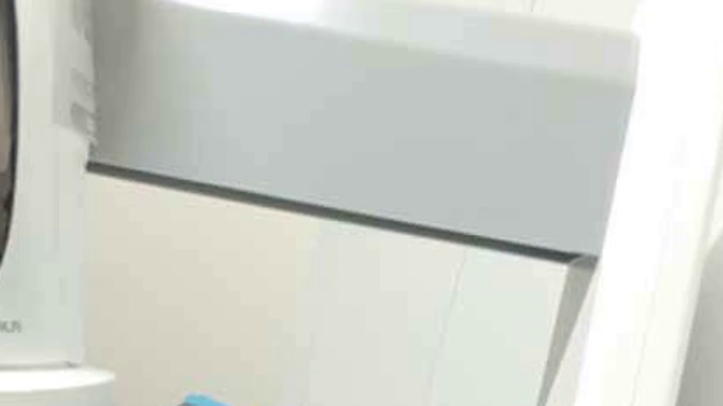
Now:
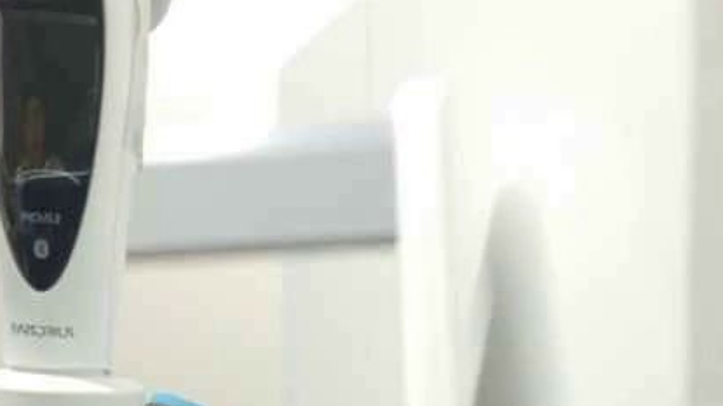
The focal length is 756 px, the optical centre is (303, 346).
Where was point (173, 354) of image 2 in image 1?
[163, 225]
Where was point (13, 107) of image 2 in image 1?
moved
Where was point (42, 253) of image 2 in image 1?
moved
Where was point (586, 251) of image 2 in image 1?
out of view
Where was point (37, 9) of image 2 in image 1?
moved
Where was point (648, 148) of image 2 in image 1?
out of view
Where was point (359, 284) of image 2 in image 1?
[442, 251]
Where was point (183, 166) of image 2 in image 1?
[252, 33]
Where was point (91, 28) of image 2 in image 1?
moved
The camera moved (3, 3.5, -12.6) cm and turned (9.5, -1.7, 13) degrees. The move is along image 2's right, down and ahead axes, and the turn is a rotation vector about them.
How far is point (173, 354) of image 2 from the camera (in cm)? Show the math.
Match in image 1: (163, 225)
Lens distortion: small
Without the rotation = (163, 225) rotated by (-9.5, 1.7, -13) degrees = (178, 382)
Disparity in y = 382 - 354 = 28 px
Pixels from centre = 382 - 346 = 36 px
Depth = (focal length * move down - pixels from centre * move ahead) / disparity = (756 * 3.5 - 36 * (-12.6)) / 28 = (2646 - (-453.6)) / 28 = 3099.6 / 28 = 110.7 cm
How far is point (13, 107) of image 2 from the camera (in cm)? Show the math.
Match in image 1: it moved, so can't triangulate
Depth by eye ≈ 10.3 cm
